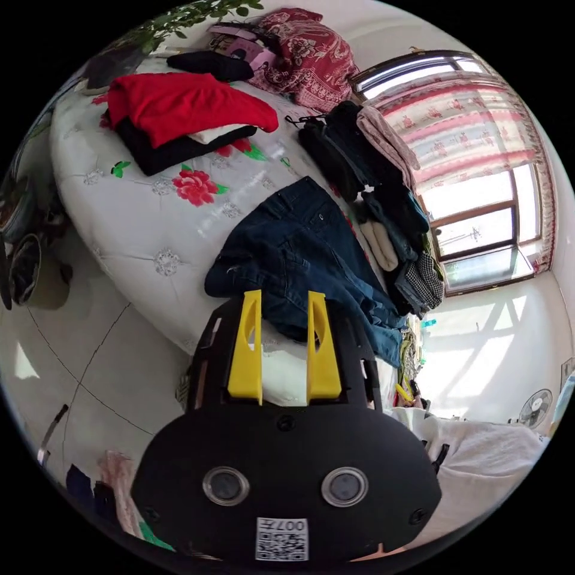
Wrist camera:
**Figure out whether the spot at pixel <293, 389> or the spot at pixel <171, 171> is nearer the camera.
A) the spot at pixel <171, 171>
B) the spot at pixel <293, 389>**
A) the spot at pixel <171, 171>

**Looking at this photo, what's the depth of the spot at pixel <342, 188>?
A) 2954mm
B) 1672mm
C) 947mm
D) 536mm**
D) 536mm

**How far are the spot at pixel <289, 345> and the spot at pixel <293, 389> from each other?
A) 38mm
B) 19mm
C) 76mm
D) 151mm**
C) 76mm

**What depth does the camera see the spot at pixel <211, 277> at?
A) 179mm
B) 353mm
C) 91mm
D) 46mm**
A) 179mm

